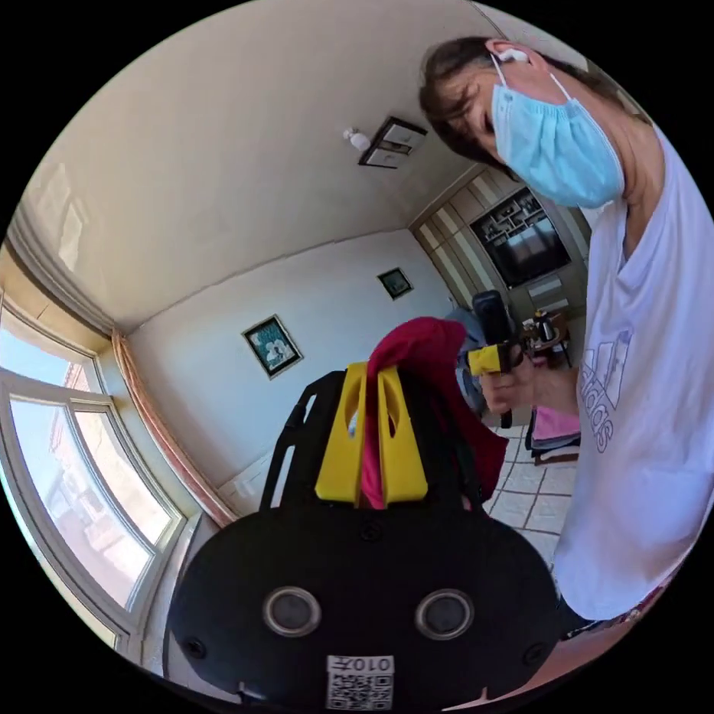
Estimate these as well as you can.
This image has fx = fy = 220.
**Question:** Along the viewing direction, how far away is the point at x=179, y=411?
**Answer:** 2296 mm

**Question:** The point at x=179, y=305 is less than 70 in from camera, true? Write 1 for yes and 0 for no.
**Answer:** 0

